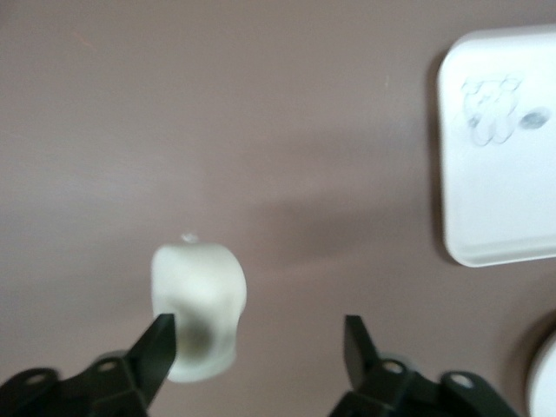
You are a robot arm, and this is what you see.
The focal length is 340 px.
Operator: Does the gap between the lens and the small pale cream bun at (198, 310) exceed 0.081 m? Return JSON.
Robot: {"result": true}
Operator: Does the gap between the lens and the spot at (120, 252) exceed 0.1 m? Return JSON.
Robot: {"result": true}
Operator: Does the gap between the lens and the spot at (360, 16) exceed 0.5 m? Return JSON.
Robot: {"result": false}
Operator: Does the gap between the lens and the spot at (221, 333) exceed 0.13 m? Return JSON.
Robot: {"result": true}
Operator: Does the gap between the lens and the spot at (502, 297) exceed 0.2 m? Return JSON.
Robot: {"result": true}
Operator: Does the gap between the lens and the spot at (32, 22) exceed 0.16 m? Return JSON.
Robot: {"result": true}
